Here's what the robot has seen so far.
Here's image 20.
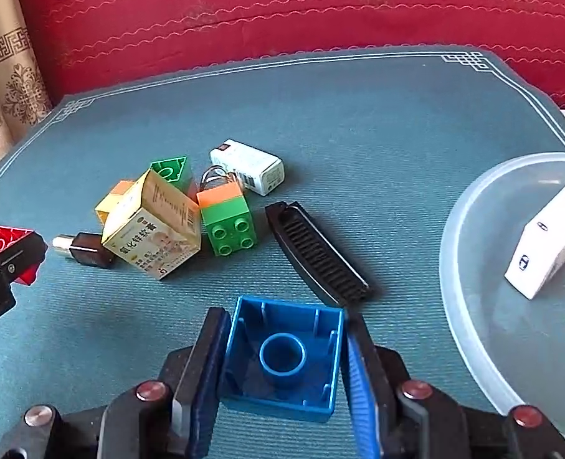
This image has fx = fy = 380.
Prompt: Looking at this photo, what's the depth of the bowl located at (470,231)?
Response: 206 mm

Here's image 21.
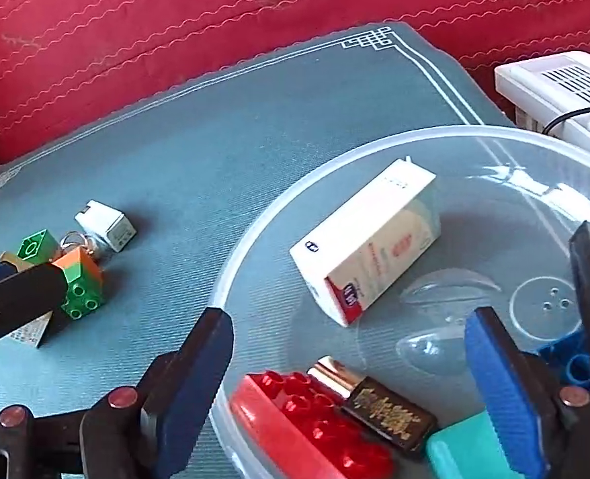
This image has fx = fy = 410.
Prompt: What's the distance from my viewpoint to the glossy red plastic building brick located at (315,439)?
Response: 135 mm

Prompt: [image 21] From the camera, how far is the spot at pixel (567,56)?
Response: 554 mm

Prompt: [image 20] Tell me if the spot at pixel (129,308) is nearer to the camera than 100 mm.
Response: No

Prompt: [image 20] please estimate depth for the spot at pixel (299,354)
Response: 109 mm

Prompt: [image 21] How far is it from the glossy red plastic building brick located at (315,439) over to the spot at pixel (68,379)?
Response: 193 mm

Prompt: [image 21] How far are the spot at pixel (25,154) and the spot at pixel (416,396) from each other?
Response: 768 mm

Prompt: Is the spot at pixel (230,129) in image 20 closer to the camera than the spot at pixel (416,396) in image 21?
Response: No

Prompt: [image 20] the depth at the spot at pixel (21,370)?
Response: 209 mm

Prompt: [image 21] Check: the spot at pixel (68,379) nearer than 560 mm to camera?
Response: Yes

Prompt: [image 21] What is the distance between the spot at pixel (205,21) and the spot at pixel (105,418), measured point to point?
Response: 664 mm

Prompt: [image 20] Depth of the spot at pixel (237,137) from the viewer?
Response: 388 mm

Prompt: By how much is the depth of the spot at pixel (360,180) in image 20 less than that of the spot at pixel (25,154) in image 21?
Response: 339 mm

